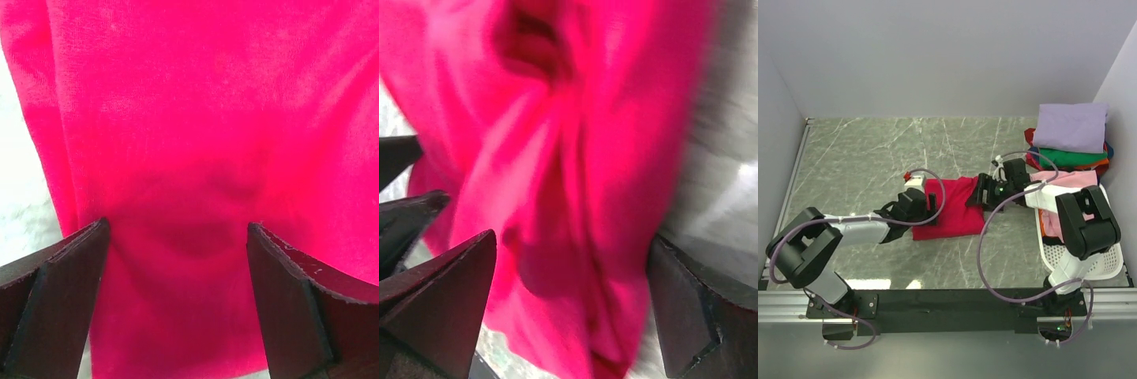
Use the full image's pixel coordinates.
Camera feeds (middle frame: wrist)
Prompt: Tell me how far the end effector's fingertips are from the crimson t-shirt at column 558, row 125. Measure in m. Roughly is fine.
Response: Distance from the fingertips to the crimson t-shirt at column 558, row 125: 0.05 meters.

